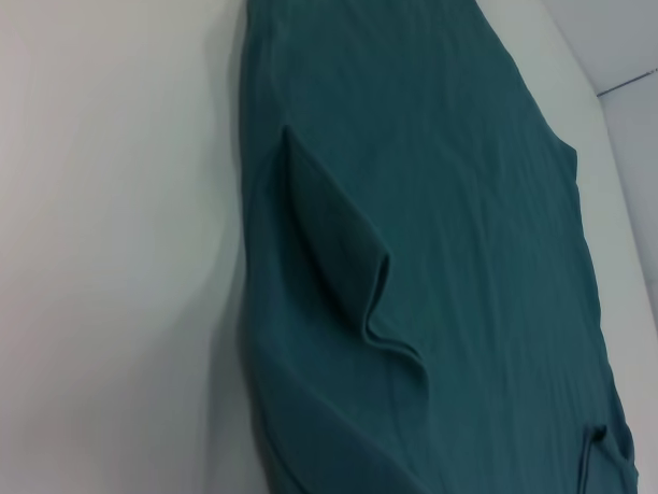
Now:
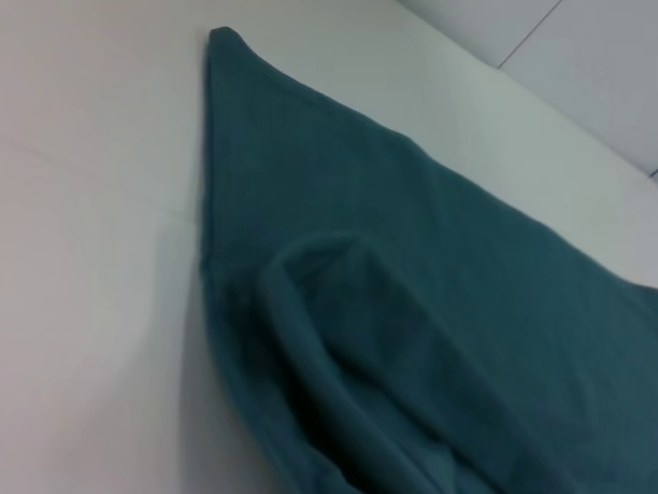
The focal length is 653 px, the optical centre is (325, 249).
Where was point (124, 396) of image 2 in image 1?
[212, 65]
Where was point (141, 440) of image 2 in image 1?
[222, 102]
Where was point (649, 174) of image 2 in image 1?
[597, 94]
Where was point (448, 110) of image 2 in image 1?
out of view
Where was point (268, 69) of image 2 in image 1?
out of view
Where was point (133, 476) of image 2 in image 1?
[216, 123]
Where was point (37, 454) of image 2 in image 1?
[158, 75]
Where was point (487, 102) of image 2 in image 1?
out of view
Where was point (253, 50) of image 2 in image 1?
out of view
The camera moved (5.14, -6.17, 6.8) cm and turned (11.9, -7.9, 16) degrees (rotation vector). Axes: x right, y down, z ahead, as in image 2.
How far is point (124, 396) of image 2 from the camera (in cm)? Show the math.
Match in image 1: (212, 65)
Lens distortion: small
With the camera's turn undone = (212, 65) rotated by (-11.9, 7.9, -16) degrees = (279, 229)
Shift in y = 229 − 396 = -167 px
Pixels from centre = 229 − 249 = -20 px
Depth = (focal length × move down − pixels from centre × move ahead) / shift = (653 × (-6.17) − (-20) × 6.8) / (-167) = (-4029.01 − (-136)) / (-167) = -3893.01 / (-167) = 23.3 cm
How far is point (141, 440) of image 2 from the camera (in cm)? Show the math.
Match in image 1: (222, 102)
Lens distortion: small
With the camera's turn undone = (222, 102) rotated by (-11.9, 7.9, -16) degrees = (297, 260)
Shift in y = 260 − 440 = -180 px
Pixels from centre = 260 − 249 = 11 px
Depth = (focal length × move down − pixels from centre × move ahead) / shift = (653 × (-6.17) − 11 × 6.8) / (-180) = (-4029.01 − 74.8) / (-180) = -4103.81 / (-180) = 22.8 cm
